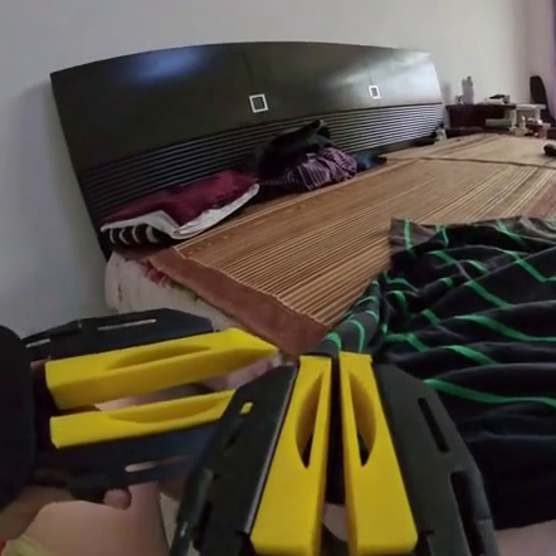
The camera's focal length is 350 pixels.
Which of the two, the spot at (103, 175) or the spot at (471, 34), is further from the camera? the spot at (471, 34)
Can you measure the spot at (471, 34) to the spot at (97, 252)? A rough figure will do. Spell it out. three thousand three hundred seven millimetres
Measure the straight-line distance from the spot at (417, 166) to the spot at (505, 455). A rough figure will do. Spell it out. one thousand one hundred sixty-two millimetres
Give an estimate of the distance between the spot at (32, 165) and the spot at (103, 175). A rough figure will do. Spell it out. two hundred seventy-three millimetres
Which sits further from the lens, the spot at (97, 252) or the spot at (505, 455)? the spot at (97, 252)
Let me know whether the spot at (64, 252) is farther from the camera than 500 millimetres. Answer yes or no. yes
